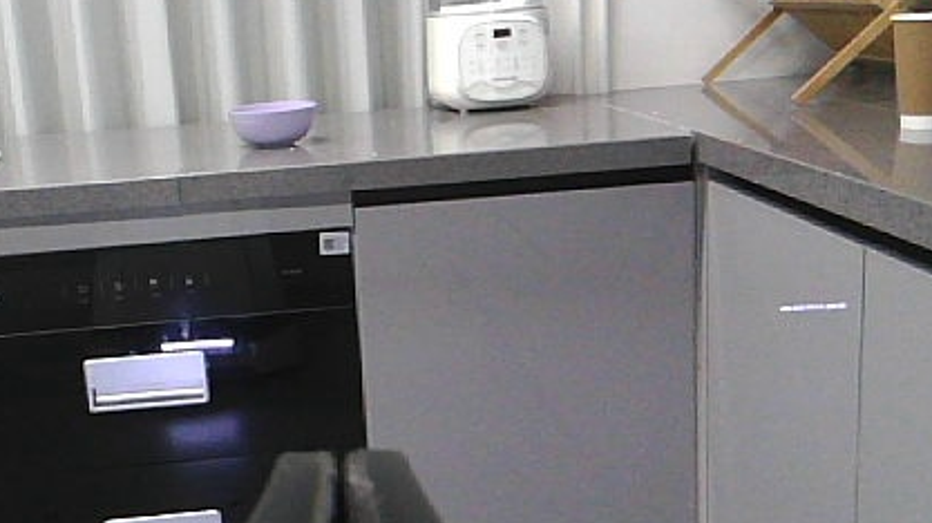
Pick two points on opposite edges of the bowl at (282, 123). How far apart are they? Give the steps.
Physical size ≈ 11.4 cm
Opposite edges: (233, 127), (311, 121)
Size in the image = √((311 − 233)² + (127 − 121)²) = 78 px
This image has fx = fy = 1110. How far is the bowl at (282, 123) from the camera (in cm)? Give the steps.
Depth = focal length × physical size / size in the image = 1110 × 11.4 / 78 = 162.2 cm
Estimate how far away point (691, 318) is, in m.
1.53
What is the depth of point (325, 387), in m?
1.53
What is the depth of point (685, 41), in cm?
206.8
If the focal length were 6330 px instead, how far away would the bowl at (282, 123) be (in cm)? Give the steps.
Depth = focal length × physical size / size in the image = 6330 × 11.4 / 78 = 925.2 cm
